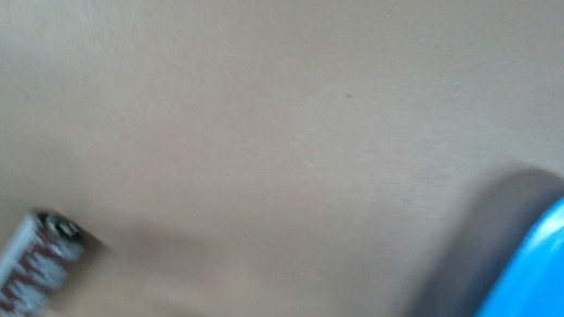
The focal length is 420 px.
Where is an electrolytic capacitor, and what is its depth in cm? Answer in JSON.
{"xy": [36, 263], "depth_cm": 19.2}
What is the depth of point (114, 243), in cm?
22.0
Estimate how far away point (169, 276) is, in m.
0.224
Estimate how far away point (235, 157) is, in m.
0.215
